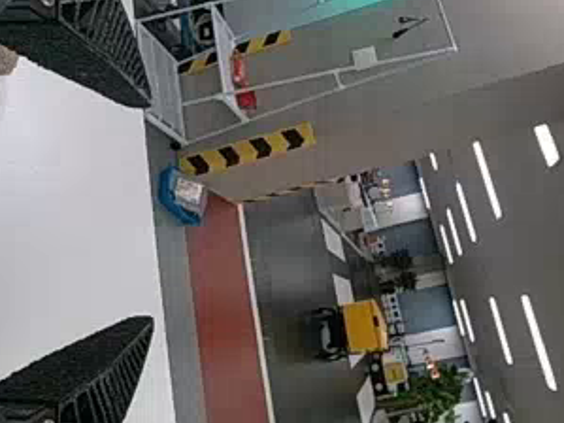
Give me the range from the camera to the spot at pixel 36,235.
Roughly 35.7cm.

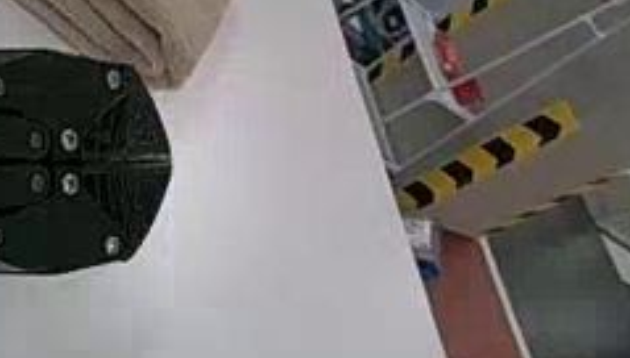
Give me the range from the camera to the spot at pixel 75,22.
Roughly 28.4cm.

